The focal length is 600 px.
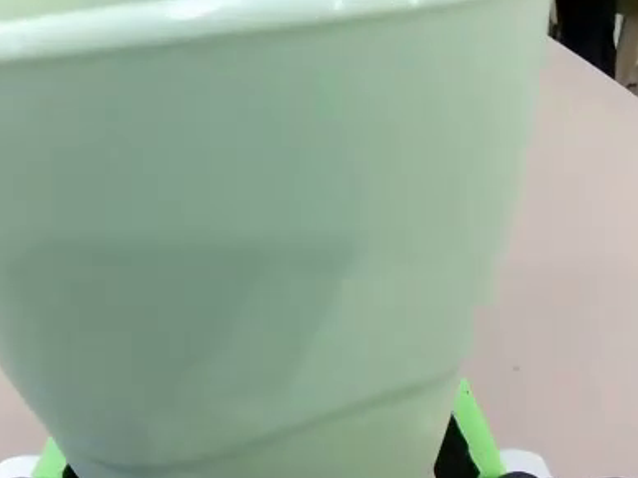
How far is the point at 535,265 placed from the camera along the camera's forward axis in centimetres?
26.8

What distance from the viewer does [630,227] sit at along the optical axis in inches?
11.41

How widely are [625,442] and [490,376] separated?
0.057 m

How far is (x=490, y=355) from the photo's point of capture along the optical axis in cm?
22.3

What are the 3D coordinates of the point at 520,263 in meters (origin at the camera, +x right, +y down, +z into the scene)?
(0.094, 0.012, 0.268)

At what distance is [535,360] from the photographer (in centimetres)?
21.9

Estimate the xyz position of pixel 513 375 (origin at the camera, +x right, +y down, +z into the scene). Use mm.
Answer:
(74, 51, 214)

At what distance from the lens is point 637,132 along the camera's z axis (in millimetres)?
383

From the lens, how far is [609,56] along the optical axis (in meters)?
1.739

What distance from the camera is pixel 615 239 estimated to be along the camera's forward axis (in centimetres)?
28.1

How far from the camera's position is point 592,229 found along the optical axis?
0.289m

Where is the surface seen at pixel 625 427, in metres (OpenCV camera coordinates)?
(0.111, 0.068, 0.189)

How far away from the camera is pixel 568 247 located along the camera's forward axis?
0.910 ft
